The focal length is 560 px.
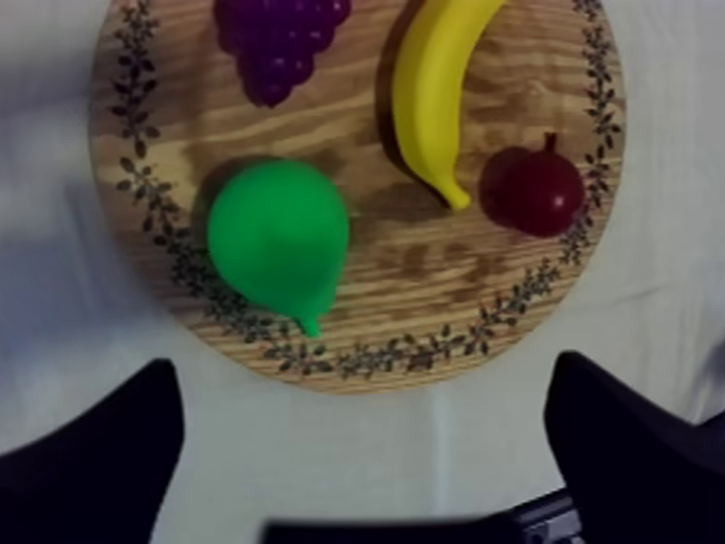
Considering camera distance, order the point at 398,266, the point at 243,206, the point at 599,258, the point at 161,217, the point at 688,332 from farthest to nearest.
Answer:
the point at 688,332 > the point at 599,258 > the point at 398,266 > the point at 161,217 > the point at 243,206

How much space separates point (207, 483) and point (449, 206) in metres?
0.228

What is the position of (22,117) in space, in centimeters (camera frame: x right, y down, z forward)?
(-18.2, -8.3, 25.1)

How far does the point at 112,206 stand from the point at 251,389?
133 millimetres

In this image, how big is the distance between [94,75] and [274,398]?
21.0 centimetres

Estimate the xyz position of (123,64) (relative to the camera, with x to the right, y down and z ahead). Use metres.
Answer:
(-0.122, -0.107, 0.254)

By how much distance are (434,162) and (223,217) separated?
11.7 centimetres

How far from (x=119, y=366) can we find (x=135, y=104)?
145 millimetres

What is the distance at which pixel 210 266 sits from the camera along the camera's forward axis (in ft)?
0.962

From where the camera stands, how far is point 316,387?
32.2cm

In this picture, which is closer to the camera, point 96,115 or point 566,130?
point 96,115

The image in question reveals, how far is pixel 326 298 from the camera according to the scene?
0.927 feet

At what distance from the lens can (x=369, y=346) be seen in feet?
1.082

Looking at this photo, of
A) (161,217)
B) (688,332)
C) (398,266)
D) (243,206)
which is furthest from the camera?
(688,332)

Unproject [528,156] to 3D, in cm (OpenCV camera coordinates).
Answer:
(9.8, -6.8, 31.6)

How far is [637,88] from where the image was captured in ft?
1.191

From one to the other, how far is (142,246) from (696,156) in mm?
414

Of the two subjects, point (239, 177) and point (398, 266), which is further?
point (398, 266)

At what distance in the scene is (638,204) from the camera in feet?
1.247

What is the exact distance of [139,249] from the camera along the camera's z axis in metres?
0.278

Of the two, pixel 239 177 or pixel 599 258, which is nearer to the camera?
pixel 239 177

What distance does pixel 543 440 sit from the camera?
1.292 feet

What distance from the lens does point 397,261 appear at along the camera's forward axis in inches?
13.02
